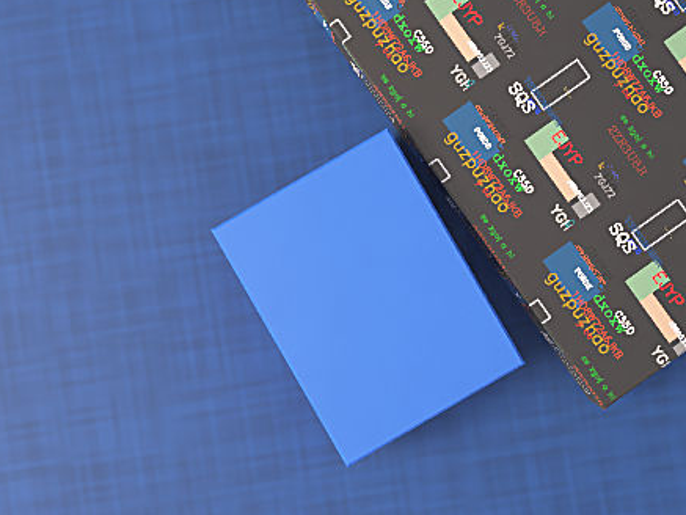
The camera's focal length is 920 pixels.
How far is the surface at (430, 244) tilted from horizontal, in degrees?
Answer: about 0°
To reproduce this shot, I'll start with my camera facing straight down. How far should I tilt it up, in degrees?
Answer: about 2°
